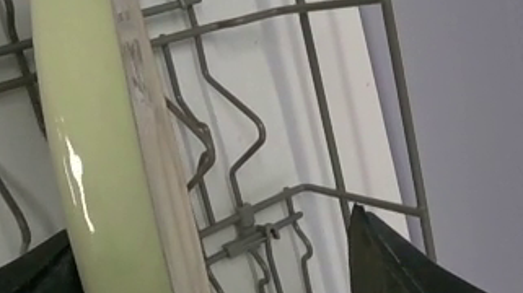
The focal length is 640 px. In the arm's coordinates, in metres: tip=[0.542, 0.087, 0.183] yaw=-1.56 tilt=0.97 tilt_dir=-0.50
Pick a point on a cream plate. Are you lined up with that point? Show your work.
Cream plate: at (113, 140)
Spot straight below the gripper: (27, 164)
Error right in the picture ≈ -0.041 m (as if seen from straight overhead; perspective puts the point's pixel right of the landing spot)
Error up in the picture ≈ 0.022 m
Picture right, in the arm's axes = (cos(yaw), sin(yaw)) = (cos(-1.56), sin(-1.56)) = (0.011, -1.000)
Picture up, in the arm's axes = (-sin(yaw), cos(yaw)) = (1.000, 0.011)
Move = error right × picture right + error up × picture up = -0.041 × (0.011, -1.000) + 0.022 × (1.000, 0.011) = (0.022, 0.041) m
New position = tip + move = (0.542, 0.087) + (0.022, 0.041) = (0.564, 0.128) m
Distance to move = √(0.022² + 0.041²) = 0.047 m
Lined up (within 0.02 m)? 0.047 ≥ 0.02, so no
